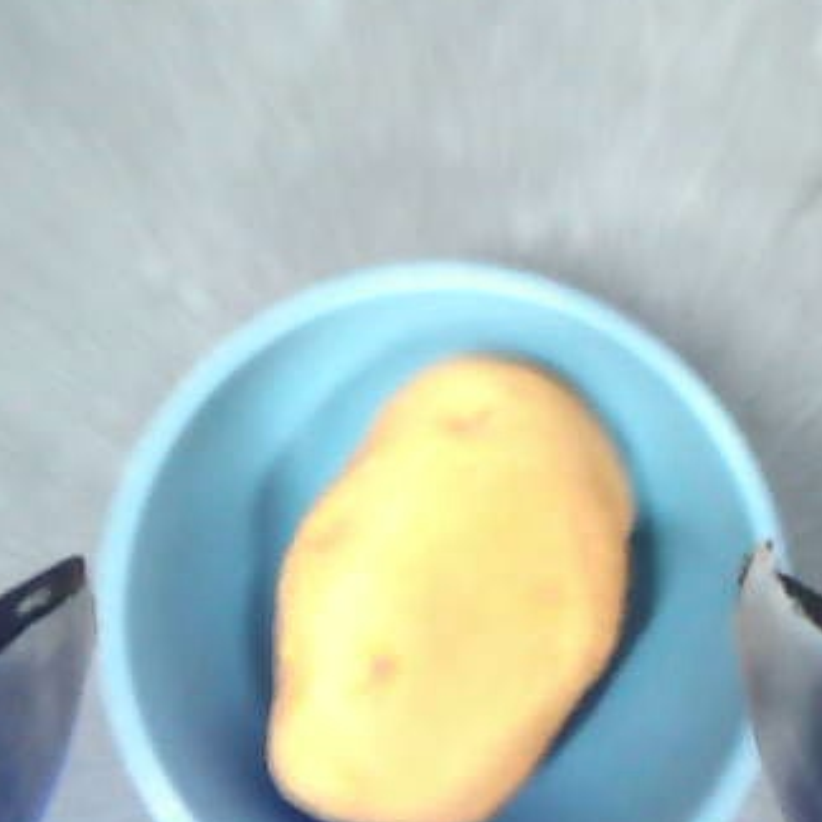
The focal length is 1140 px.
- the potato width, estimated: 62 millimeters.
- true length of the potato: 92 millimeters.
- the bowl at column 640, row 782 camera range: 216 millimeters.
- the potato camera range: 203 millimeters.
